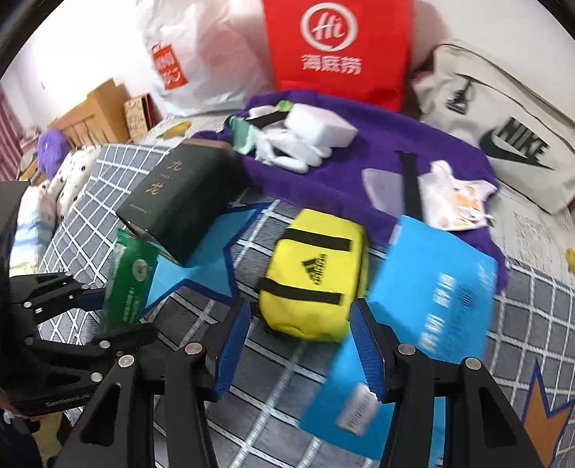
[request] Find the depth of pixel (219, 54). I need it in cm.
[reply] 30 cm
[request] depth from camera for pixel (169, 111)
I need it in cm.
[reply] 45 cm
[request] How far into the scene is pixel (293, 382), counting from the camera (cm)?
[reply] 15 cm
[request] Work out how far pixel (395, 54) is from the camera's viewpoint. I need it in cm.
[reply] 24 cm
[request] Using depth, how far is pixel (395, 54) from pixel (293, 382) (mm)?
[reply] 402 mm
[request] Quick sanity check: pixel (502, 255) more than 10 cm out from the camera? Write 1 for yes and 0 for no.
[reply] 1
